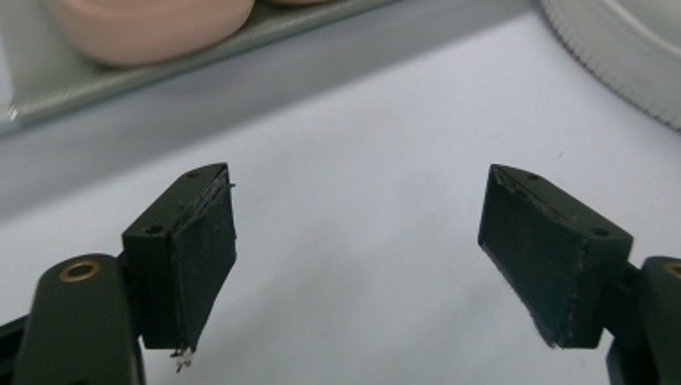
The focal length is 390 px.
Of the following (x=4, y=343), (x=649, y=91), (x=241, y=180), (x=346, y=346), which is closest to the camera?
(x=4, y=343)

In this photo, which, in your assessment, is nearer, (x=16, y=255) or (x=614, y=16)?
(x=16, y=255)

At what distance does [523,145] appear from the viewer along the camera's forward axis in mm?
181

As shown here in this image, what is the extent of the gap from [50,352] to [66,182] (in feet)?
0.429

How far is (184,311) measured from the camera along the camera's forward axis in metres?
0.074

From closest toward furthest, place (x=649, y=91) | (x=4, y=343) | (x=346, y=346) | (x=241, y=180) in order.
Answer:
1. (x=4, y=343)
2. (x=346, y=346)
3. (x=241, y=180)
4. (x=649, y=91)

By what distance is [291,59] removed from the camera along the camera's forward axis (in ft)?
0.660

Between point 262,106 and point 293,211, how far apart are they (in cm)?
5.9

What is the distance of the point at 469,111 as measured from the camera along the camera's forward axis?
0.622 ft

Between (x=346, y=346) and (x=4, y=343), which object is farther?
(x=346, y=346)

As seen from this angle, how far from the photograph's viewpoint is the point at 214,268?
0.090m

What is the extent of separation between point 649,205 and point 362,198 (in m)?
0.124

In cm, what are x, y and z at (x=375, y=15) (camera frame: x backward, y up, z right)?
(-22.5, 10.3, 2.0)

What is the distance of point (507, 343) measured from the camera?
0.444 feet

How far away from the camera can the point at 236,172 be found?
0.165 metres

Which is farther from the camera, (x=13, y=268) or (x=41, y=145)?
(x=41, y=145)

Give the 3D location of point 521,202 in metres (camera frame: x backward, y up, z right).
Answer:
(-0.090, -0.002, 0.042)

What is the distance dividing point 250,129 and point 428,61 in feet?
0.333

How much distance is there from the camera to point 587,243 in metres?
0.072

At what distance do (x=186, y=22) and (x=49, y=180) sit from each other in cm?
8.8

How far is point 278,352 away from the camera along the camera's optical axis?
0.129 metres

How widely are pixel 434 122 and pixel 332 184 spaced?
0.060 m

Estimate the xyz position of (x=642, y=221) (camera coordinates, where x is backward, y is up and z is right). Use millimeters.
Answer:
(-163, -12, 127)
